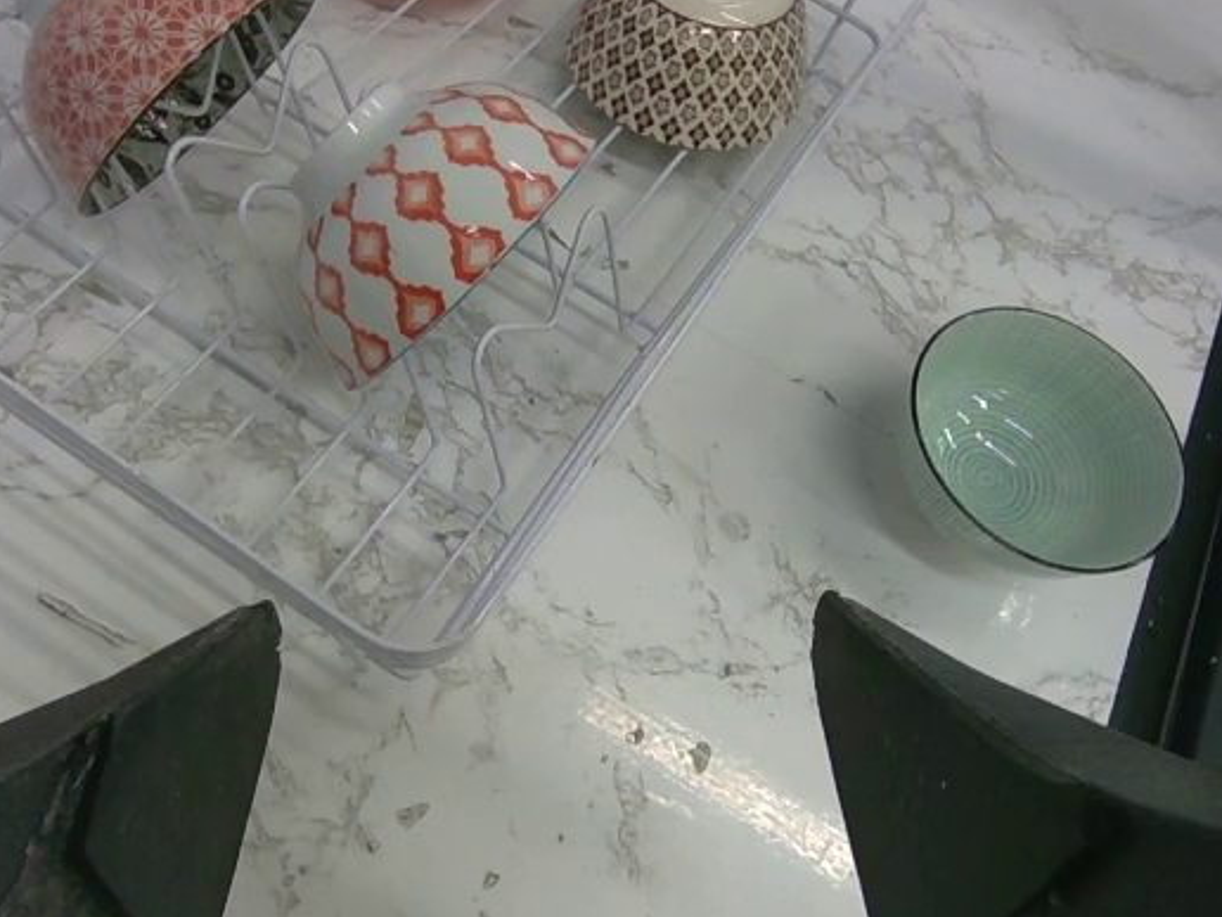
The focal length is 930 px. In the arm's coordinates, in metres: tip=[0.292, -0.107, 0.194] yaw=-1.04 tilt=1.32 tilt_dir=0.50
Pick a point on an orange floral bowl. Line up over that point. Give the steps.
Orange floral bowl: at (157, 36)
Spot straight below the gripper: (486, 791)
Gap right in the picture: about -0.110 m
Gap up in the picture: about 0.198 m
Picture right, in the arm's axes = (cos(yaw), sin(yaw)) = (cos(-1.04), sin(-1.04)) = (0.506, -0.862)
Picture up, in the arm's axes = (-sin(yaw), cos(yaw)) = (0.862, 0.506)
Move = gap right * picture right + gap up * picture up = -0.110 * (0.506, -0.862) + 0.198 * (0.862, 0.506) = (0.115, 0.195) m
Target = tip + move = (0.292, -0.107) + (0.115, 0.195) = (0.407, 0.088) m
Distance to move = sqrt(0.115^2 + 0.195^2) = 0.226 m
Lined up already (within 0.02 m)? 0.226 >= 0.02, so no
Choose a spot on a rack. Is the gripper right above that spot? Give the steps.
Rack: at (138, 328)
Spot straight below the gripper: (486, 791)
Gap right in the picture: about -0.143 m
Gap up in the picture: about 0.173 m
Picture right, in the arm's axes = (cos(yaw), sin(yaw)) = (cos(-1.04), sin(-1.04)) = (0.506, -0.862)
Picture up, in the arm's axes = (-sin(yaw), cos(yaw)) = (0.862, 0.506)
Move = gap right * picture right + gap up * picture up = -0.143 * (0.506, -0.862) + 0.173 * (0.862, 0.506) = (0.077, 0.211) m
Target = tip + move = (0.292, -0.107) + (0.077, 0.211) = (0.369, 0.104) m
Distance to move = sqrt(0.077^2 + 0.211^2) = 0.225 m
Lined up (within 0.02 m)? 0.225 >= 0.02, so no
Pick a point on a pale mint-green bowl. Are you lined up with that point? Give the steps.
Pale mint-green bowl: at (1047, 456)
Spot straight below the gripper: (486, 791)
Gap right in the picture: about 0.232 m
Gap up in the picture: about 0.137 m
Picture right, in the arm's axes = (cos(yaw), sin(yaw)) = (cos(-1.04), sin(-1.04)) = (0.506, -0.862)
Picture up, in the arm's axes = (-sin(yaw), cos(yaw)) = (0.862, 0.506)
Move = gap right * picture right + gap up * picture up = 0.232 * (0.506, -0.862) + 0.137 * (0.862, 0.506) = (0.235, -0.131) m
Target = tip + move = (0.292, -0.107) + (0.235, -0.131) = (0.527, -0.238) m
Distance to move = sqrt(0.235^2 + (-0.131)^2) = 0.269 m
Lined up (within 0.02 m)? 0.269 >= 0.02, so no
